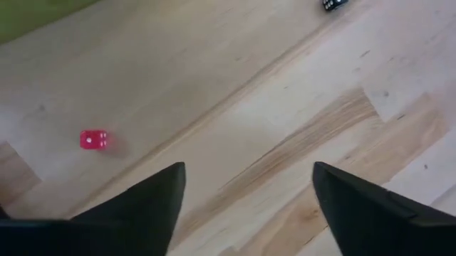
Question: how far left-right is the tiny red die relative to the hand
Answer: 11 cm left

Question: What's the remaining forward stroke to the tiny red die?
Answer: around 5 cm

